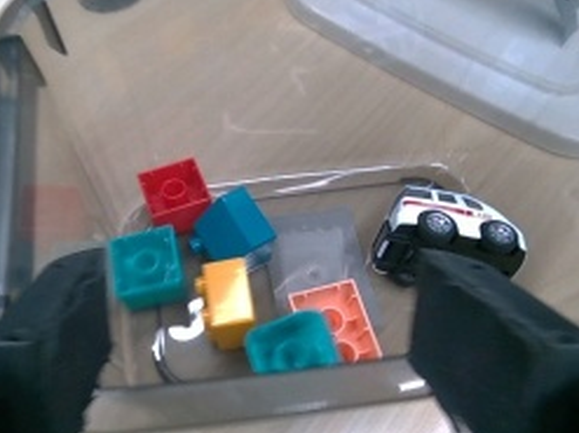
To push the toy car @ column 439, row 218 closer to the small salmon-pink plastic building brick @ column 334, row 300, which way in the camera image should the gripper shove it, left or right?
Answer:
left
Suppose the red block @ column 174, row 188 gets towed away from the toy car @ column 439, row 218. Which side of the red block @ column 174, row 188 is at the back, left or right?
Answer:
right
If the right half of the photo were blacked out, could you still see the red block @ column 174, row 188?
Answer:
yes
